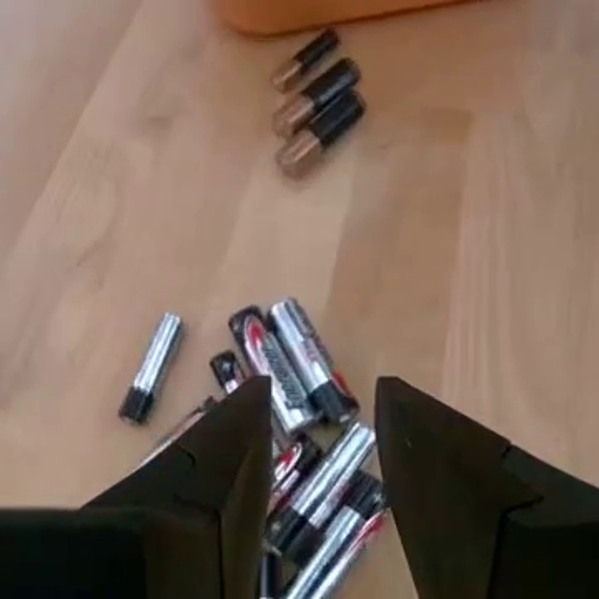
> Is the gripper pointing at the dark battery at (321, 376) tightly enough, meaning within 1.5cm? Format: JSON
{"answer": false}
> How far past the fingertips, in the pointing direction, is the dark battery at (321, 376)? Use centimetres. Format: JSON
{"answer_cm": 7.2}
